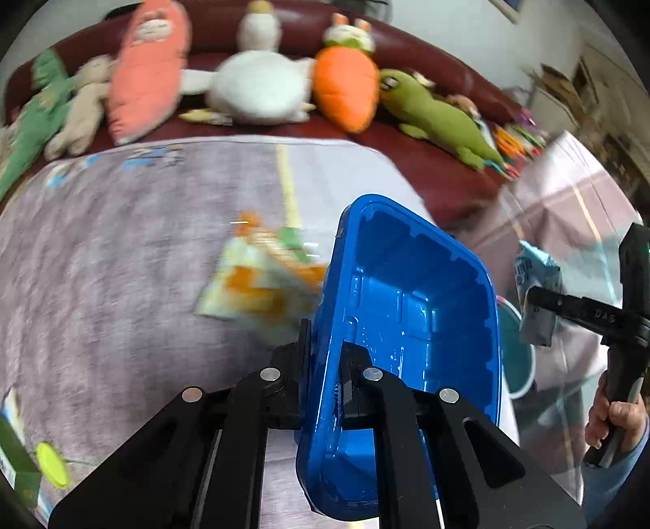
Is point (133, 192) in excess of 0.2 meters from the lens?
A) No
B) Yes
B) Yes
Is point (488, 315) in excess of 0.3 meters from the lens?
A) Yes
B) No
B) No
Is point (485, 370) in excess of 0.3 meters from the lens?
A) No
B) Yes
A) No
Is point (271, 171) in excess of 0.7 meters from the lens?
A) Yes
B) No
B) No
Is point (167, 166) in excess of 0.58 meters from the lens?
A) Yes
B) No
B) No
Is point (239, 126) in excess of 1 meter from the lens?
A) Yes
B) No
B) No
